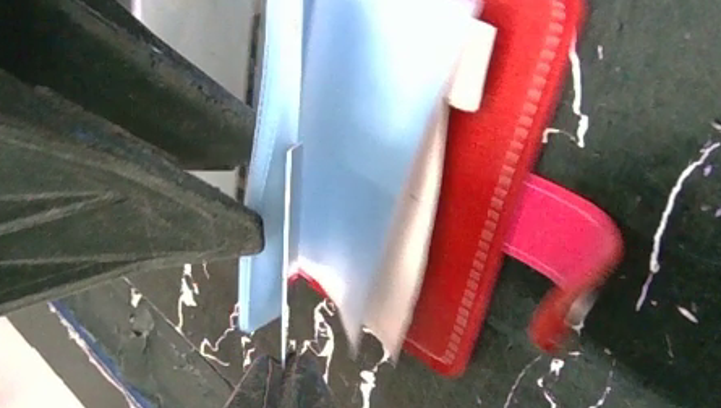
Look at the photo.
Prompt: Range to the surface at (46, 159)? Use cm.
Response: Looks like 13.8 centimetres.

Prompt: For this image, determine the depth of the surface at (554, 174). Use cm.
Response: The depth is 16.7 centimetres.

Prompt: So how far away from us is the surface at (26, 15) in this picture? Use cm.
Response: Looks like 14.8 centimetres.

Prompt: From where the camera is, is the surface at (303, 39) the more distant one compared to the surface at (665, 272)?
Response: Yes.

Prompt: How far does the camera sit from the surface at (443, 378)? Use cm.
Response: About 20.4 centimetres.

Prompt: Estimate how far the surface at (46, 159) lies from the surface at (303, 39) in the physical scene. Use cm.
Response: roughly 8.0 centimetres

